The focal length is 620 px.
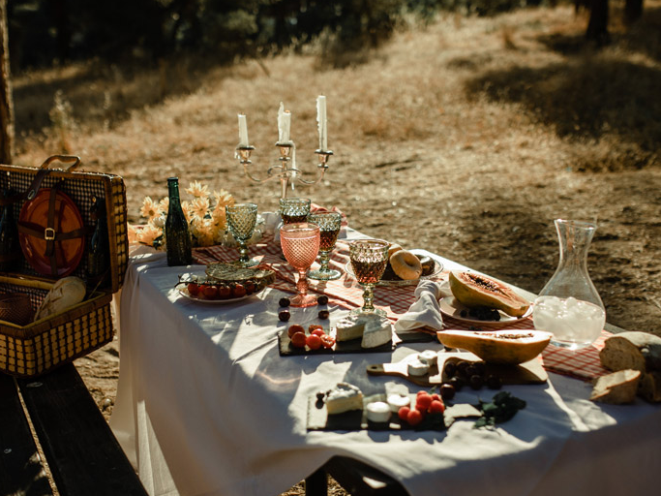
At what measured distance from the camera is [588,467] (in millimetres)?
1334

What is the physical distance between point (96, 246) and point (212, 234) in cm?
54

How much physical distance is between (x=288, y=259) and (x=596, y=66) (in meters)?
11.4

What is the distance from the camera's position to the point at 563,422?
1.37m

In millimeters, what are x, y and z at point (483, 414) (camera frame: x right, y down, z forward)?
(339, 369, 1406)

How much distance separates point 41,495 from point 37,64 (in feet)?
86.5

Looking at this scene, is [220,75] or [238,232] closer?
[238,232]

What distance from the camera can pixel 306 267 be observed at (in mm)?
2193

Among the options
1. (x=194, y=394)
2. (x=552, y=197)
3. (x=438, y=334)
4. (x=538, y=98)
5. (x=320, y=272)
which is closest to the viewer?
(x=438, y=334)

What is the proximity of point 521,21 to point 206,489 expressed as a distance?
64.0 ft

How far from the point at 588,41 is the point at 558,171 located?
848cm

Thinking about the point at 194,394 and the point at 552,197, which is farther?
the point at 552,197

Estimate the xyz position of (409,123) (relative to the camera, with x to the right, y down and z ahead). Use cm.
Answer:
(122, -192, 966)

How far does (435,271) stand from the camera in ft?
7.84

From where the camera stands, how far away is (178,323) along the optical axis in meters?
2.13

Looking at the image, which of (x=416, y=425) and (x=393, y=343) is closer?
(x=416, y=425)

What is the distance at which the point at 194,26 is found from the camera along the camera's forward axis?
19693mm

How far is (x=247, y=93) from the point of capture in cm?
1184

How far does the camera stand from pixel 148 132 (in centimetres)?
986

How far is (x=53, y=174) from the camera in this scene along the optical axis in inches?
105

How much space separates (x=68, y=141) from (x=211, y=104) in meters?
3.07

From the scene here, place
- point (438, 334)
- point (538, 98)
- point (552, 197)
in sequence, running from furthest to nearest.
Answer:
point (538, 98), point (552, 197), point (438, 334)

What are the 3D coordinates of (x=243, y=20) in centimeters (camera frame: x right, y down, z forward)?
(-263, -685, 1867)
